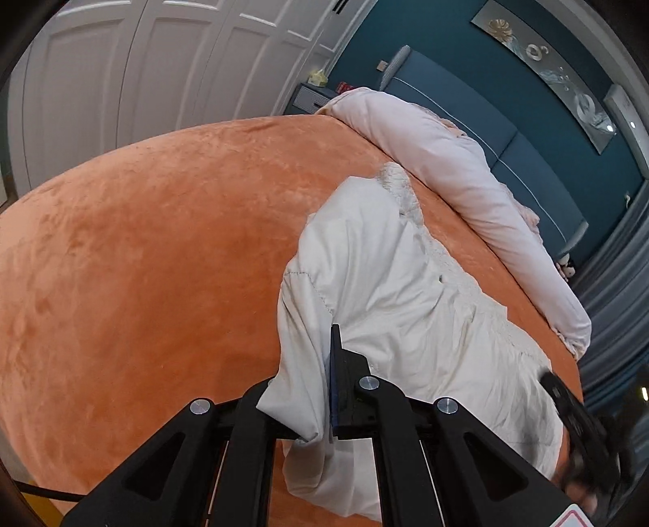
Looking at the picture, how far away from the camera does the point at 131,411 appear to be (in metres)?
0.109

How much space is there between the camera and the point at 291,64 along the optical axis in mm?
1116

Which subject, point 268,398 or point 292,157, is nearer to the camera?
point 268,398

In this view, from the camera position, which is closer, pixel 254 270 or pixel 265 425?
pixel 265 425

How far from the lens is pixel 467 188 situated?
2.365 ft

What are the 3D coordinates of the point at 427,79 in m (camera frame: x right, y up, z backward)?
(0.657, 1.242, -1.159)

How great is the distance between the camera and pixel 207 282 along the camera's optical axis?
204mm

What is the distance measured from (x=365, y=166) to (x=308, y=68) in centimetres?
132.3

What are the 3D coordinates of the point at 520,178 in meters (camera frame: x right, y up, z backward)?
(1.312, 0.634, -1.225)

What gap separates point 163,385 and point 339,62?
2.124 metres

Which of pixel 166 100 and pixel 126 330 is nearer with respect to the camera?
pixel 126 330

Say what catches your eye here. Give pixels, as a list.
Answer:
- cream garment [410,308]

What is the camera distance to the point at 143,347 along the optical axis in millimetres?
141

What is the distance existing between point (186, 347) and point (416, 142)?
34.11 inches

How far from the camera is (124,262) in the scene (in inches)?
6.57

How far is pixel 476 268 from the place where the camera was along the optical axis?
55.9cm

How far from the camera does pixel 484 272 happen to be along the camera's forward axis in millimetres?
581

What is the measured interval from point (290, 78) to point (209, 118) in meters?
0.641
